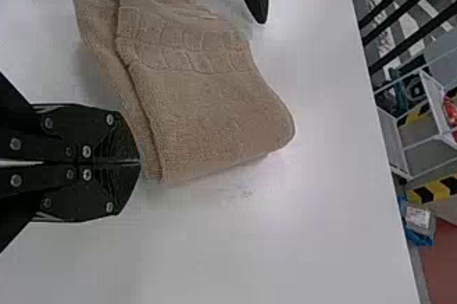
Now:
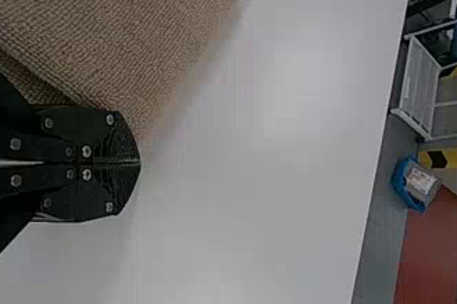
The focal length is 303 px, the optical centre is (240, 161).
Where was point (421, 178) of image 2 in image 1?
[417, 214]
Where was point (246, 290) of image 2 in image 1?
[349, 280]
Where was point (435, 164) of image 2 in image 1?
[424, 199]
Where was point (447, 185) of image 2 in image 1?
[442, 216]
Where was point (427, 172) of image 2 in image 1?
[420, 208]
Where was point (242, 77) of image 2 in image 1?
[302, 144]
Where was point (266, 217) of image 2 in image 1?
[343, 229]
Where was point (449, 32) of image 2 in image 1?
[391, 91]
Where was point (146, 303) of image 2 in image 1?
[299, 290]
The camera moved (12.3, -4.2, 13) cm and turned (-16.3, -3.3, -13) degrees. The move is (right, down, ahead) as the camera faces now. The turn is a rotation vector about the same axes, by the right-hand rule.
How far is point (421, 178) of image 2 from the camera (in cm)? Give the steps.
Match in image 1: (417, 214)
Lens distortion: small
Corrected for the turn = (417, 214) rotated by (16.3, 3.3, 13) degrees = (429, 169)
Parallax in y = 169 - 178 = -9 px, too small to triangulate
Depth by eye ≈ 176.8 cm
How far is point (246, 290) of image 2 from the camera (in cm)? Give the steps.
Match in image 1: (349, 280)
Lens distortion: small
Corrected for the turn = (349, 280) rotated by (16.3, 3.3, 13) degrees = (341, 212)
Parallax in x = 341 - 246 = 95 px
Pixels from centre = 341 - 240 = 101 px
Depth = (focal length * move right - pixels from centre * move ahead) / parallax = (303 * 12.3 - 101 * 13) / 95 = (3726.9 - 1313) / 95 = 2413.9 / 95 = 25.4 cm
